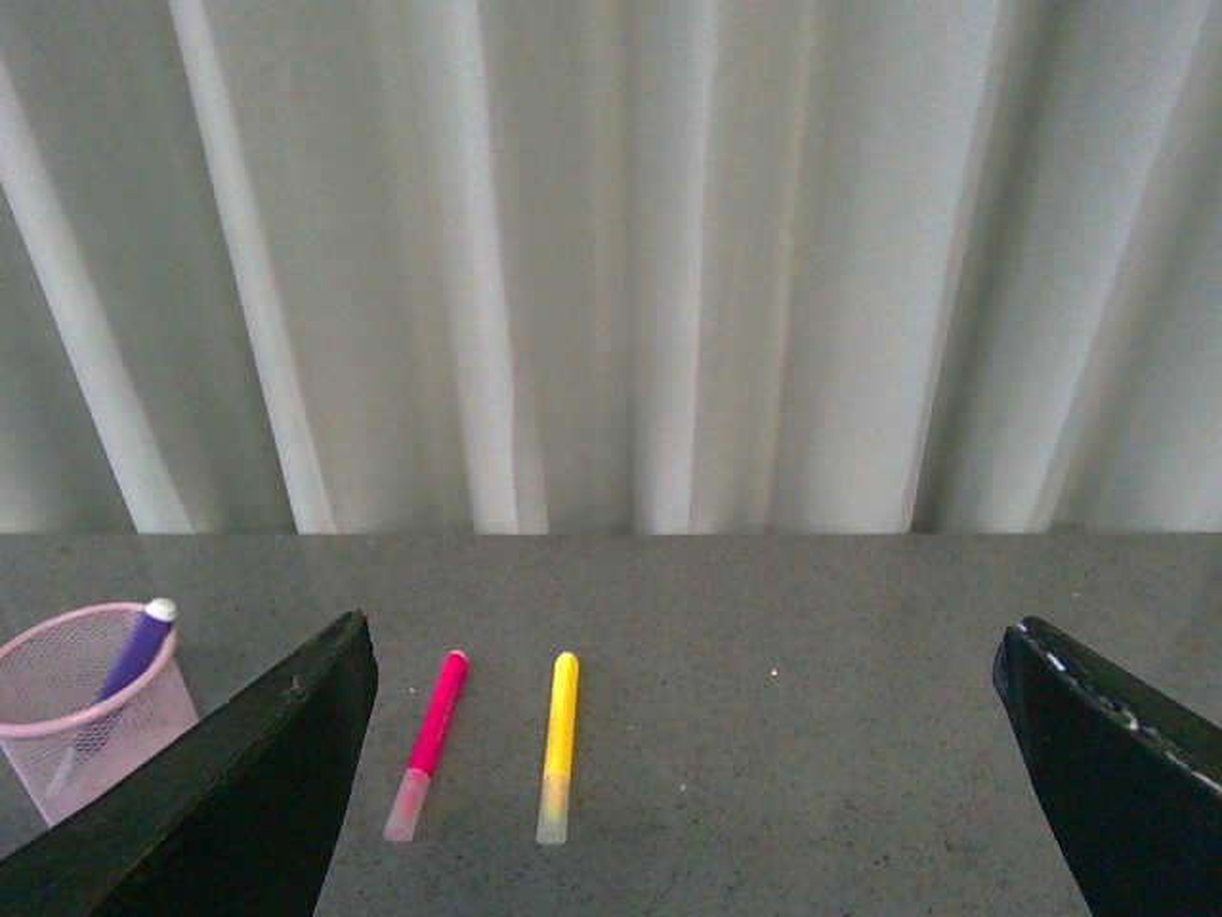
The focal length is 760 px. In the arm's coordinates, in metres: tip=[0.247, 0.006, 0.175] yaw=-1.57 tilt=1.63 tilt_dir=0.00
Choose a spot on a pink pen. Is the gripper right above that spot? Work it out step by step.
Pink pen: at (430, 742)
Going straight down, the gripper lands: below the image
Gap right in the image ≈ -0.122 m
Gap up in the image ≈ 0.243 m
Image right, in the arm's axes = (cos(yaw), sin(yaw)) = (cos(-1.57), sin(-1.57)) = (0.001, -1.000)
Image up, in the arm's axes = (-sin(yaw), cos(yaw)) = (1.000, 0.001)
Move = gap right * image right + gap up * image up = -0.122 * (0.001, -1.000) + 0.243 * (1.000, 0.001) = (0.243, 0.122) m
Target = tip + move = (0.247, 0.006) + (0.243, 0.122) = (0.490, 0.128) m
Length of the move = sqrt(0.243^2 + 0.122^2) = 0.272 m
Lined up (within 0.02 m)? 0.272 >= 0.02, so no
